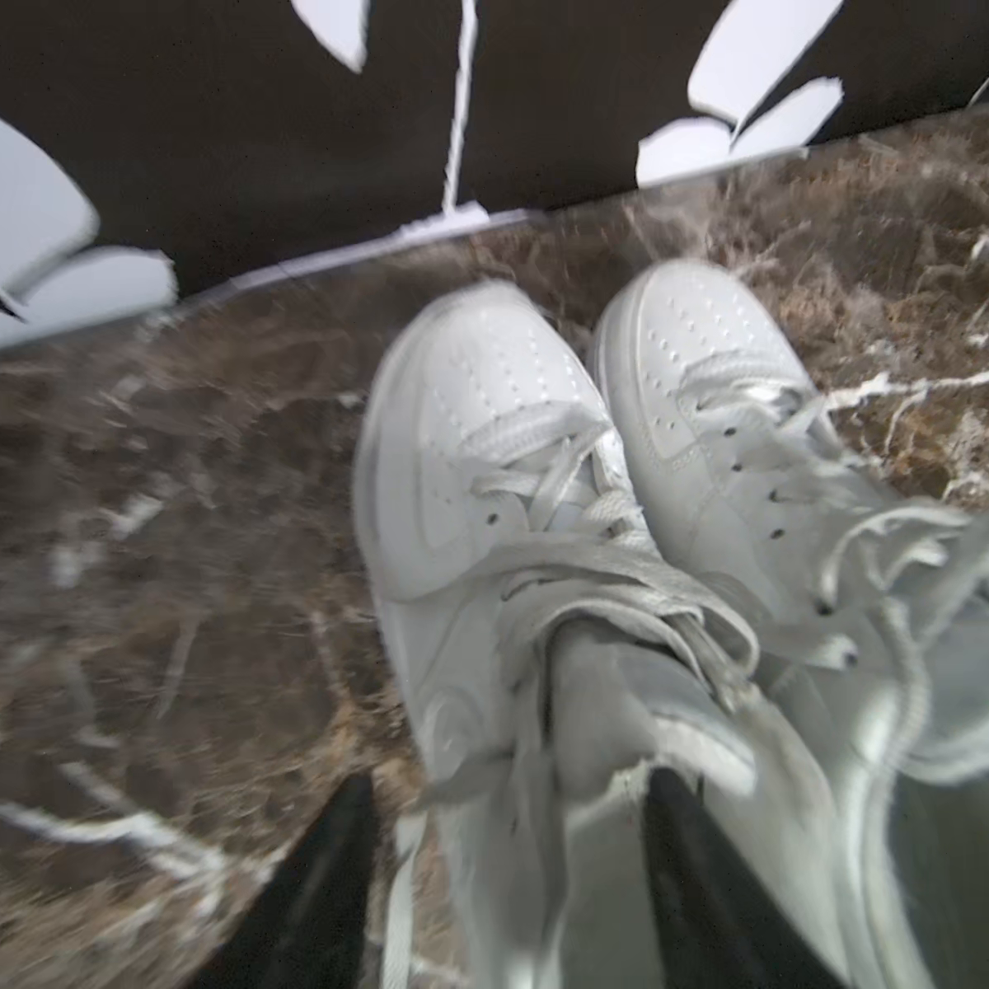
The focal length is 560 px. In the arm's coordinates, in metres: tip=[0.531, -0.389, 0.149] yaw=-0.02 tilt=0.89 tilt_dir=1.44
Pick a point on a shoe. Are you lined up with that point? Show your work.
Shoe: at (930, 661)
Spot straight below the gripper: (459, 766)
Offset right in the image ≈ 0.095 m
Offset up in the image ≈ 0.022 m
Image right, in the arm's axes = (cos(yaw), sin(yaw)) = (cos(-0.02), sin(-0.02)) = (1.000, -0.020)
Image up, in the arm's axes = (-sin(yaw), cos(yaw)) = (0.020, 1.000)
Move = offset right · image right + offset up · image up = 0.095 · (1.000, -0.020) + 0.022 · (0.020, 1.000) = (0.095, 0.020) m
Goal = tip + move = (0.531, -0.389) + (0.095, 0.020) = (0.626, -0.369) m
Length of the move = √(0.095² + 0.020²) = 0.097 m
Lined up (within 0.02 m)? 0.097 ≥ 0.02, so no
